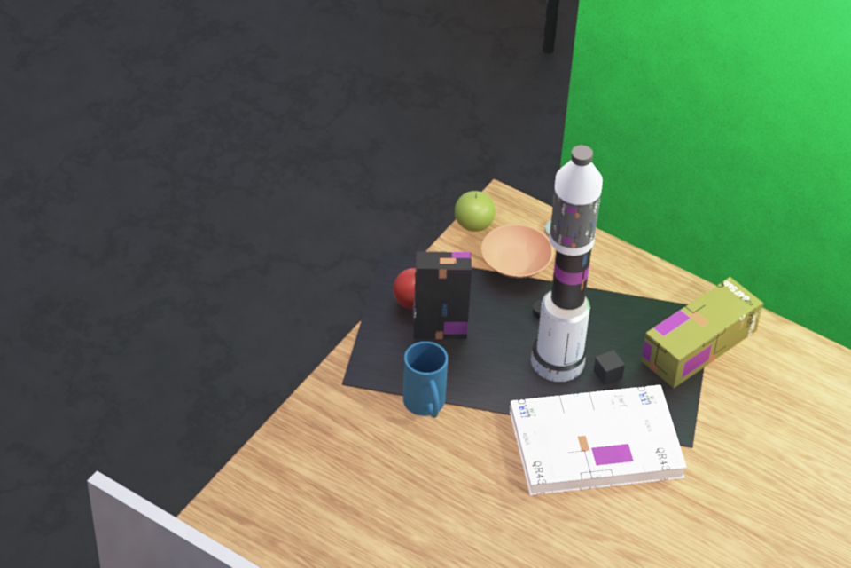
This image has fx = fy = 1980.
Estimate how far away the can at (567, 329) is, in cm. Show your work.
Real span ≈ 7.2 cm
Edge pixels: (539, 326), (586, 332)
Apparent span = √((586 - 539)² + (332 - 326)²) = 47 px
Depth = focal length · real span / apparent span = 1980 · 7.2 / 47 = 303.3 cm
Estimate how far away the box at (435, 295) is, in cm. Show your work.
Real span ≈ 8.6 cm
Edge pixels: (414, 295), (469, 295)
Apparent span = 469 - 414 = 55 px
Depth = focal length · real span / apparent span = 1980 · 8.6 / 55 = 309.6 cm
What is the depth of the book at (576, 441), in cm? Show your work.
Real span ≈ 24.3 cm
Edge pixels: (518, 448), (674, 430)
Apparent span = √((674 - 518)² + (448 - 430)²) = 157 px
Depth = focal length · real span / apparent span = 1980 · 24.3 / 157 = 306.5 cm
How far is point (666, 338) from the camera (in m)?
3.103
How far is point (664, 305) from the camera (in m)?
3.245
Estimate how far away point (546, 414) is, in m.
3.046
